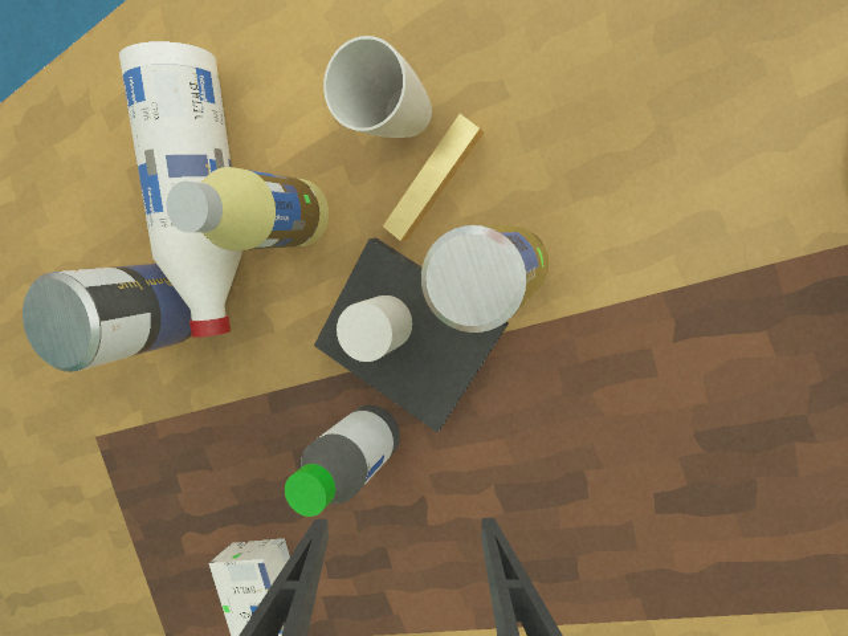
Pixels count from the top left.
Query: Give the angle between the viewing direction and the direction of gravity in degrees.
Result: ~20°
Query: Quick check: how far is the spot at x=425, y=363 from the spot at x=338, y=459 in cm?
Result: ~9.5 centimetres
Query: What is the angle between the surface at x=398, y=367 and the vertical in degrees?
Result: ~90°
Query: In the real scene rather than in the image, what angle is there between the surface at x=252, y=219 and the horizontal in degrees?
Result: ~61°
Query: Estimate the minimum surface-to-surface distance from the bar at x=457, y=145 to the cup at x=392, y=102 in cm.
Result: ~1.7 centimetres
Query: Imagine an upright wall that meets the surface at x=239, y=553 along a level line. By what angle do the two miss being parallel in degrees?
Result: ~0°
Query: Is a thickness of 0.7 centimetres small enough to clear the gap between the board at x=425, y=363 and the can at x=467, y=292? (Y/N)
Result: Y
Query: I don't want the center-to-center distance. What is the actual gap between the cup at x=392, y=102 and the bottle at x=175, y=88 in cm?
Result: ~12.0 centimetres
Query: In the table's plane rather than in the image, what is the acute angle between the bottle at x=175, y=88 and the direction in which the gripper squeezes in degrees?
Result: ~84°
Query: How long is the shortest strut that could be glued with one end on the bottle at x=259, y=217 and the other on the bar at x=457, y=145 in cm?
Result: ~5.3 centimetres
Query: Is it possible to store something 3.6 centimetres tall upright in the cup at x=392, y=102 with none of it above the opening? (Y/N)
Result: Y
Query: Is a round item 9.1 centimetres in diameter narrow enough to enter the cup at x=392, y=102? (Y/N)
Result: N
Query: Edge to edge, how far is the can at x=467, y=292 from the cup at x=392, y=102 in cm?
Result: ~8.1 centimetres
